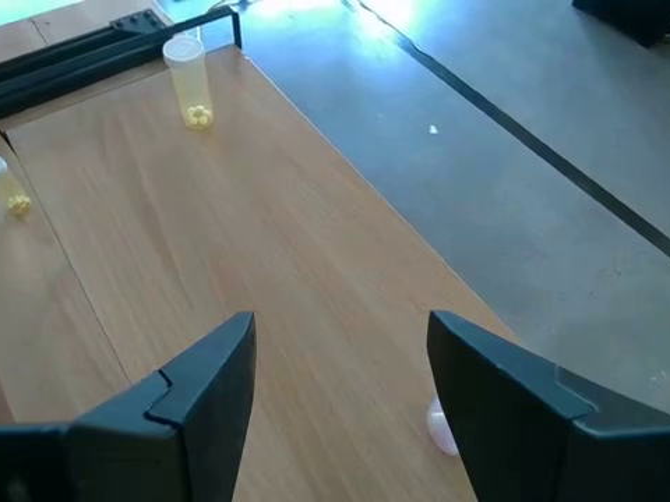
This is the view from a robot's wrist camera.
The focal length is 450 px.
* **the surface at column 327, row 52 depth estimate:** 6.5 feet
* **the surface at column 52, row 342 depth (from camera):** 1.3 feet
* **less depth (the surface at column 236, row 165 vs the surface at column 140, row 28):** the surface at column 236, row 165
* **viewer distance to the surface at column 406, row 25:** 7.0 feet
* **distance from camera to the surface at column 388, row 50:** 6.6 feet
